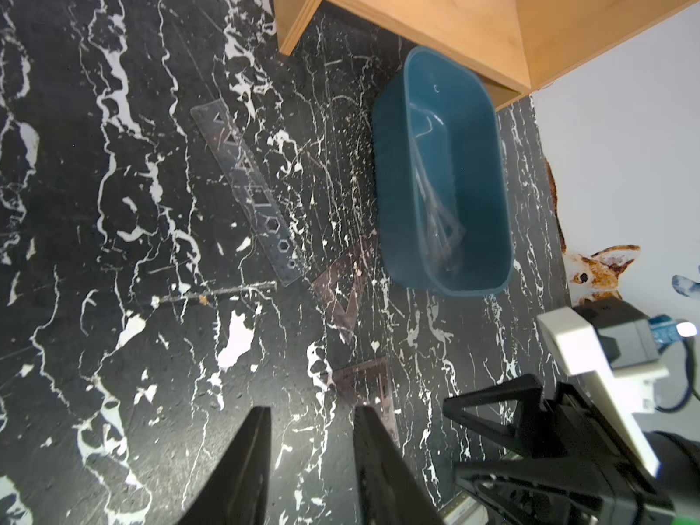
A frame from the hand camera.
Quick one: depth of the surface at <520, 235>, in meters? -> About 0.532 m from the camera.
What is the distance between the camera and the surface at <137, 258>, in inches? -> 7.5 in, roughly.
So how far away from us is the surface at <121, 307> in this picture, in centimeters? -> About 18.1 cm from the camera.
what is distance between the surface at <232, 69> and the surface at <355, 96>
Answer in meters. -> They're about 0.142 m apart.
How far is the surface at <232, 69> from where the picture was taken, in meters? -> Somewhere near 0.248 m.
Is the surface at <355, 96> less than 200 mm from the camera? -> Nope.
